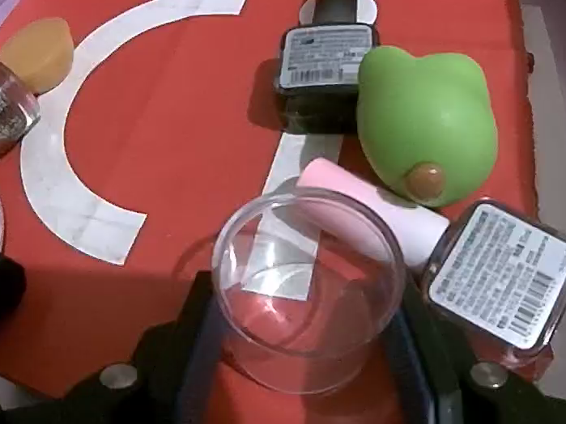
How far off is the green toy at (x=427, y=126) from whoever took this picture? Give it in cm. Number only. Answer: 11.8
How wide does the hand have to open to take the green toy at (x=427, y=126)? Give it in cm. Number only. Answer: 3.6
